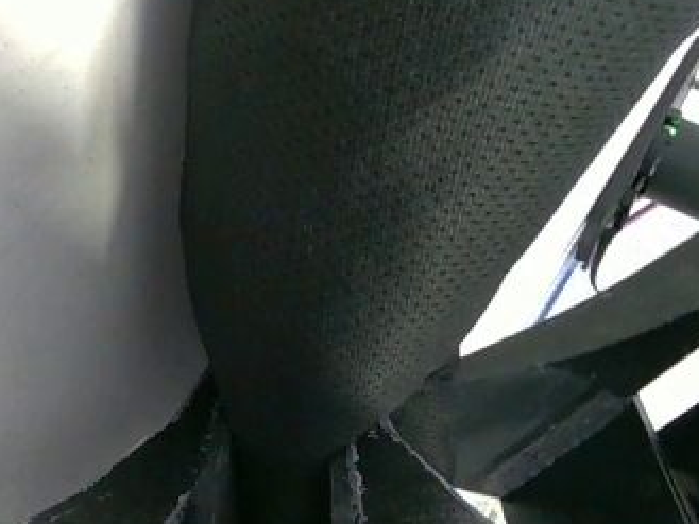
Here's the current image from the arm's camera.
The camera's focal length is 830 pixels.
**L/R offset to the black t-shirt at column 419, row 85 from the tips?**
0.6in right

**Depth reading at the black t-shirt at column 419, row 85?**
3.4in

